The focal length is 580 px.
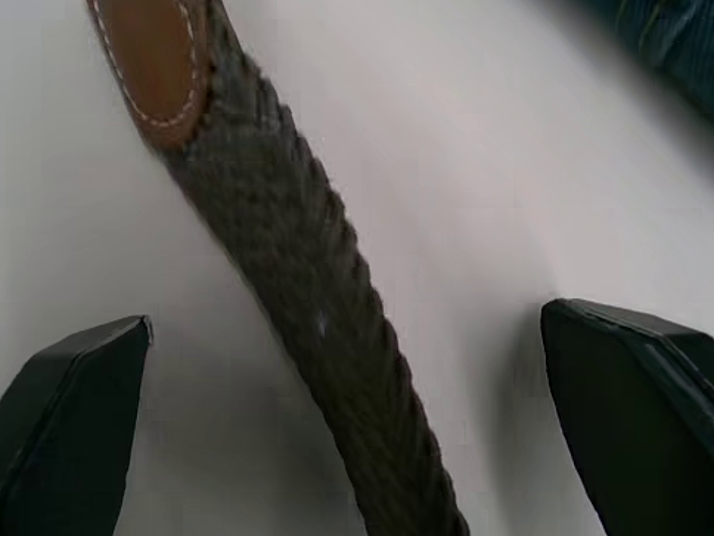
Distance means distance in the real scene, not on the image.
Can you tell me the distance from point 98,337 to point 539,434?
0.07m

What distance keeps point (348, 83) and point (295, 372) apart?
0.180ft

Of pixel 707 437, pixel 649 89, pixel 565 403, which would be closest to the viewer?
pixel 707 437

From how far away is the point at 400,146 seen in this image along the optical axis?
0.353ft

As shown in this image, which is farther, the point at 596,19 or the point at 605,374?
the point at 596,19

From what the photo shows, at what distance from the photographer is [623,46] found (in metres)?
0.12

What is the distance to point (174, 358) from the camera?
9.5 centimetres

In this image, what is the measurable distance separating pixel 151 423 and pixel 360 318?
4.4 centimetres

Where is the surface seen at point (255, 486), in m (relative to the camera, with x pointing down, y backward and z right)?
(0.036, -0.093, -0.017)

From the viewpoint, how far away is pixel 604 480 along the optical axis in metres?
0.08

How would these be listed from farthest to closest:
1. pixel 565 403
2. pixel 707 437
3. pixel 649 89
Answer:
pixel 649 89
pixel 565 403
pixel 707 437

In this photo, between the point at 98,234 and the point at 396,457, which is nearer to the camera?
the point at 396,457

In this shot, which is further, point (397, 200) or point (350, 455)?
point (397, 200)

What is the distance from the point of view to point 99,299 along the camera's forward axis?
9.6 cm

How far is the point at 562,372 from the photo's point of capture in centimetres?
9.0

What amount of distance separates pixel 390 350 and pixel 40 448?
0.04 meters

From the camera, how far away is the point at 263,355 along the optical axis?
9.6cm

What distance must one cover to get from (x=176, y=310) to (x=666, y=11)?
10.2cm

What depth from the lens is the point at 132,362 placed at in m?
0.08

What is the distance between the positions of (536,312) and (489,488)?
3.2 centimetres

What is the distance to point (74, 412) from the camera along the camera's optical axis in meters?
0.07

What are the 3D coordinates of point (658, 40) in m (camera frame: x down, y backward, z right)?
(-0.042, -0.109, 0.056)

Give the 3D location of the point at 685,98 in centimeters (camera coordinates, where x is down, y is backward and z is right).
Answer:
(-3.5, -12.0, 6.7)
